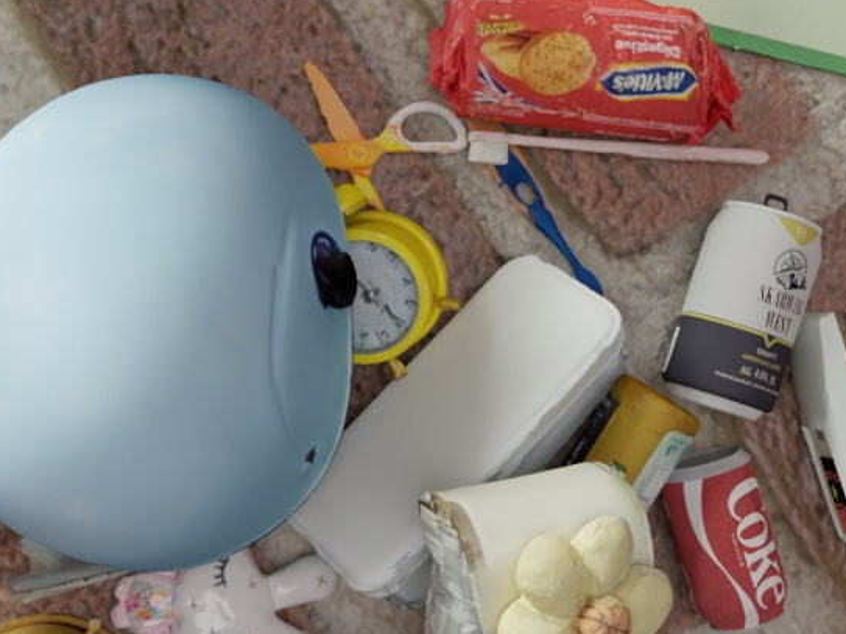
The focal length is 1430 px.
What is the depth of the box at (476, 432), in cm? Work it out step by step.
Endpoints: (593, 291), (333, 569)
Physical span ≈ 21.7 cm
Apparent span = √((593 - 333)² + (569 - 291)²) = 381 px
Distance = focal length × physical span / apparent span = 1430 × 21.7 / 381 = 81.4 cm
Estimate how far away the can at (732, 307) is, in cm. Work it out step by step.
Endpoints: (777, 195), (710, 408)
Physical span ≈ 12.7 cm
Apparent span = √((777 - 710)² + (408 - 195)²) = 223 px
Distance = focal length × physical span / apparent span = 1430 × 12.7 / 223 = 81.4 cm
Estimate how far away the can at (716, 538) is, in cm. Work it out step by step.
Endpoints: (698, 452), (749, 628)
Physical span ≈ 10.4 cm
Apparent span = √((749 - 698)² + (628 - 452)²) = 183 px
Distance = focal length × physical span / apparent span = 1430 × 10.4 / 183 = 81.3 cm
